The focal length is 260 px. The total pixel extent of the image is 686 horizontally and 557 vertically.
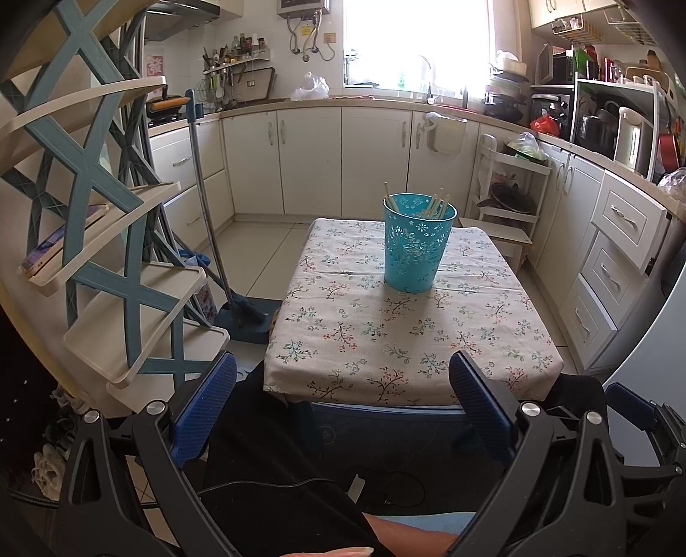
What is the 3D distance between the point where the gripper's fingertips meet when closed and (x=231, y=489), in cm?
26.8

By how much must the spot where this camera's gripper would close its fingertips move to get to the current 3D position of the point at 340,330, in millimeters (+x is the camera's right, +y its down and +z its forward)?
(-2, 49, 291)

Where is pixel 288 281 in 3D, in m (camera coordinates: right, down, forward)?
(-0.252, 0.012, 1.247)

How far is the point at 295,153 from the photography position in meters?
1.400

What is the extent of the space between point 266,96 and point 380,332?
1.895 metres

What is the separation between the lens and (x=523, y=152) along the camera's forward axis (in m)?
0.945

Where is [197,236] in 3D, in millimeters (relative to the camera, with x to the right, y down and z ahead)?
(-825, -241, 1348)

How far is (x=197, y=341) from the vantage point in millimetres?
503

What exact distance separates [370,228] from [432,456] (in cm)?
66.9

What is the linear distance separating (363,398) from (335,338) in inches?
4.14

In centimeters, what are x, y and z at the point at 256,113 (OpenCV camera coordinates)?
(-49.3, -95.8, 126.4)

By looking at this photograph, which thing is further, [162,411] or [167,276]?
[167,276]

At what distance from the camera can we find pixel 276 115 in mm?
1264

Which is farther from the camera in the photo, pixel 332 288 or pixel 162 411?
pixel 332 288

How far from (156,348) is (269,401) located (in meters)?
0.225

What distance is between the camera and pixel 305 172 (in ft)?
4.809

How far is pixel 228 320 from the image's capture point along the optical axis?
2.996 feet

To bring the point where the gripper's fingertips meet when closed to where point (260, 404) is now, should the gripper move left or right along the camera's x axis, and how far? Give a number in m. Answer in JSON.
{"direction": "left", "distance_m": 0.117}

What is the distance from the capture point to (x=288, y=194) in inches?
61.82

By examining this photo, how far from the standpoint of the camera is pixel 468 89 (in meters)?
1.364

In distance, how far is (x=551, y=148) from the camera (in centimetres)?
91.7

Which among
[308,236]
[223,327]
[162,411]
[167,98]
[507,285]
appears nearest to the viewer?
[162,411]

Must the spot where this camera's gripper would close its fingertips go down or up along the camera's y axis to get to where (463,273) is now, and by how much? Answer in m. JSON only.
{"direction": "up", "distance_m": 0.047}

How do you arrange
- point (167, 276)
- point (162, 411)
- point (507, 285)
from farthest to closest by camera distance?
point (507, 285)
point (167, 276)
point (162, 411)

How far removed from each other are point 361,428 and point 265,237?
1.254m

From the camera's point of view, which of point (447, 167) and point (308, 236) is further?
point (447, 167)

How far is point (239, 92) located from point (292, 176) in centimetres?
89.2
